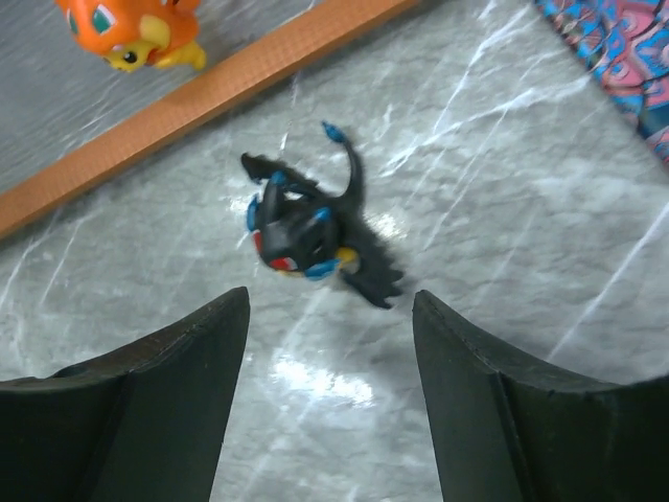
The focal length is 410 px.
In this image, the depth of the shelf rail near <210, 88> is roughly 20.9 cm.
In this image, the depth of the black spiky toy near <308, 235> is roughly 15.5 cm.
The distance from the camera to pixel <462, 38> is 20.1 cm.
Pixel <431, 158> has a depth from the camera of 20.1 cm.
Of pixel <605, 26> and pixel <284, 465>, the shallower in depth is pixel <605, 26>.
Between pixel <625, 341> and pixel <96, 199>, the one that lies farther from the camera is pixel <96, 199>.
